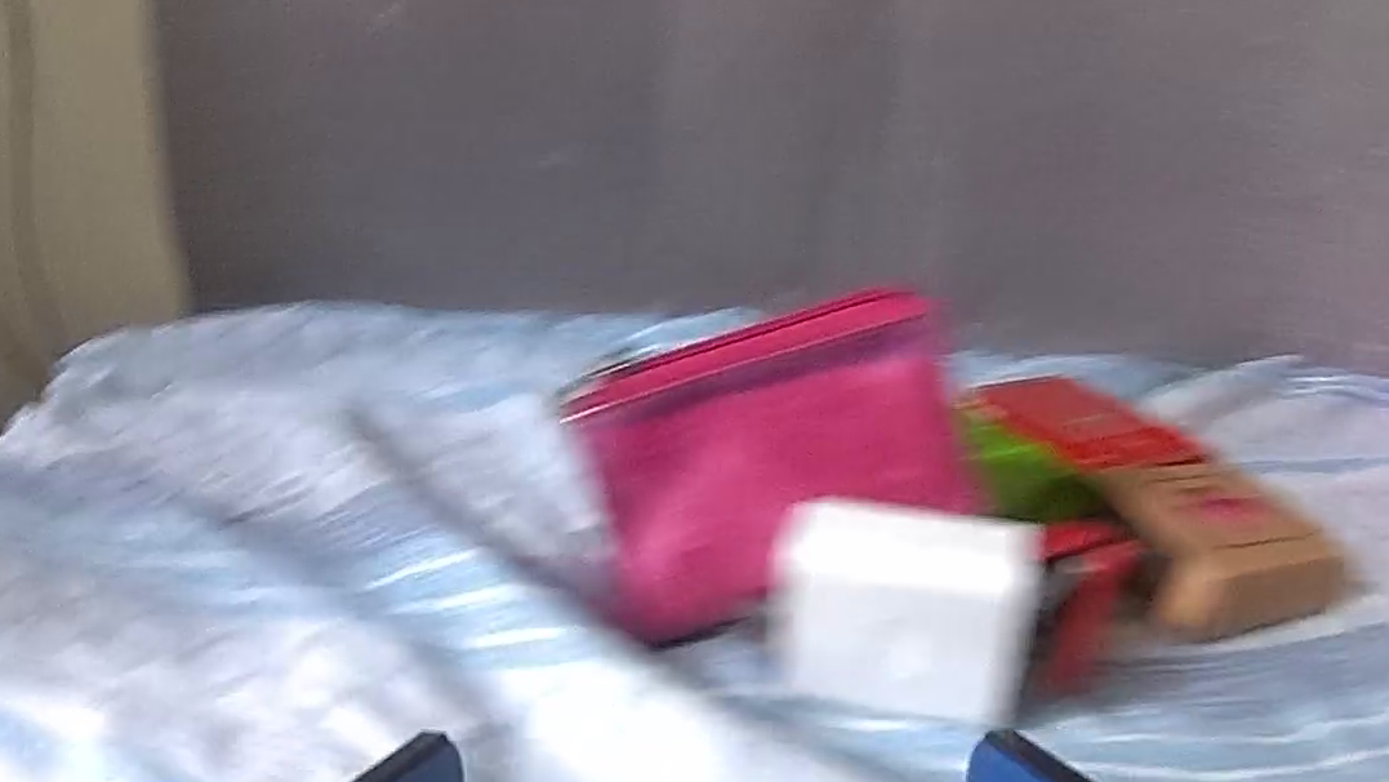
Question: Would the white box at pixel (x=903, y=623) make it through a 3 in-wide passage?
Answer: yep

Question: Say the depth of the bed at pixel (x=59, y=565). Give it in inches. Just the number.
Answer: 9.7

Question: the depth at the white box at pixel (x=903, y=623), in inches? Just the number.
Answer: 7.9

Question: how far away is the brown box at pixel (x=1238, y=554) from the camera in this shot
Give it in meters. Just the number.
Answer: 0.238

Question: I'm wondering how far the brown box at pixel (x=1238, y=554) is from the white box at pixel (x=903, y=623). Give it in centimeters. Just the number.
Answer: 11.0

